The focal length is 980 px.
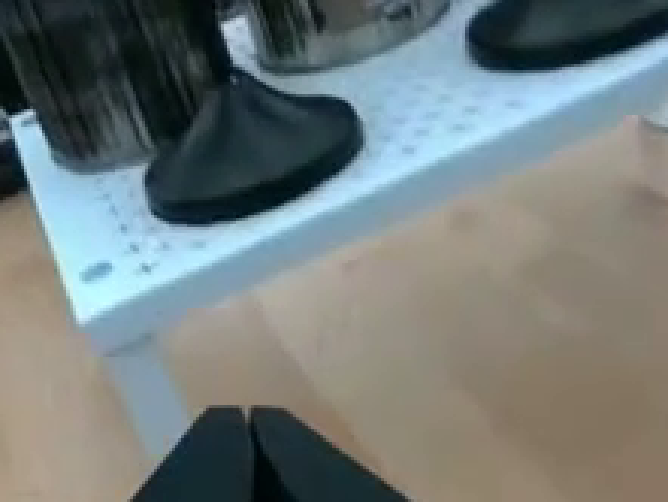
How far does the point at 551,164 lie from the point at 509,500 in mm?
244

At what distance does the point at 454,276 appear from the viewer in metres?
0.48

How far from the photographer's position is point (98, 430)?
0.45m

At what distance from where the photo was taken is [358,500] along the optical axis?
0.267ft

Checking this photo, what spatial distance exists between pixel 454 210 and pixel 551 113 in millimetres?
244

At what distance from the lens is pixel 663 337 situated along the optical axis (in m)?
0.41

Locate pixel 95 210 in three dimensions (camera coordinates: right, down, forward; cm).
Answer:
(-8.0, -1.4, 31.8)

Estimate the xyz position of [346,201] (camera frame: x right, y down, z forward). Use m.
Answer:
(0.002, -0.014, 0.276)

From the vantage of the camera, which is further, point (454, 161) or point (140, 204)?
point (140, 204)

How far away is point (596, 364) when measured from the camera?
1.316 feet

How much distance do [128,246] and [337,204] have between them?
0.210 ft

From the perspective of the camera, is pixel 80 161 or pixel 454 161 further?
pixel 80 161

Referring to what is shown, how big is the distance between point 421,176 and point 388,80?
0.247 ft

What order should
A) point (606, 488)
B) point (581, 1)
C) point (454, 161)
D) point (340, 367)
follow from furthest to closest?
point (340, 367)
point (606, 488)
point (581, 1)
point (454, 161)

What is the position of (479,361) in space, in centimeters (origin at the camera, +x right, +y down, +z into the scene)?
(5.7, 4.6, 42.0)

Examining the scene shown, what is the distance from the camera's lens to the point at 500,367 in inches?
16.27

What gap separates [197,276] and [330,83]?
121 mm

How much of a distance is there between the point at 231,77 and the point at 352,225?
2.39 inches

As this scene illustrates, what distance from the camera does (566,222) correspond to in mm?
497

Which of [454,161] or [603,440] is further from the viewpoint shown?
[603,440]

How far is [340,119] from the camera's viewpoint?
300 millimetres

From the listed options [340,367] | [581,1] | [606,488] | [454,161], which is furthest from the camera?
[340,367]

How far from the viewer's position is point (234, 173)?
283mm
